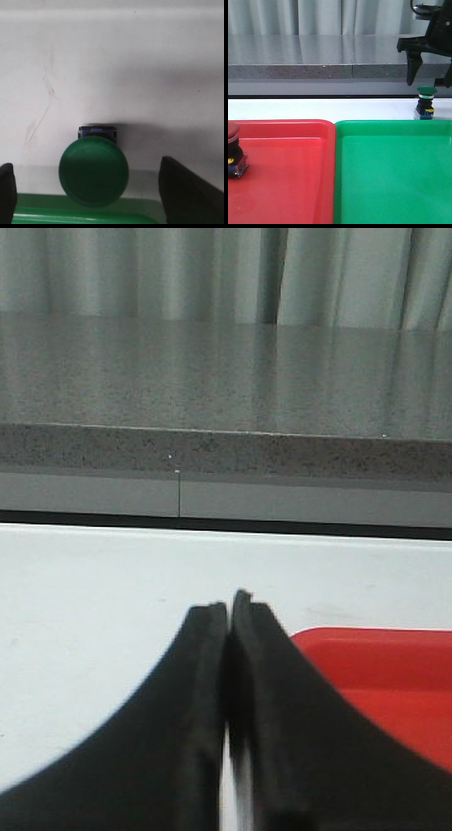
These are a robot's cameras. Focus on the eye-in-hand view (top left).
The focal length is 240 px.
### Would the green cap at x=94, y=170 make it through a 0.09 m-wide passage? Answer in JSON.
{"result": true}

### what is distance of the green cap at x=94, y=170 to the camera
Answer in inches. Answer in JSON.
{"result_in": 5.2}

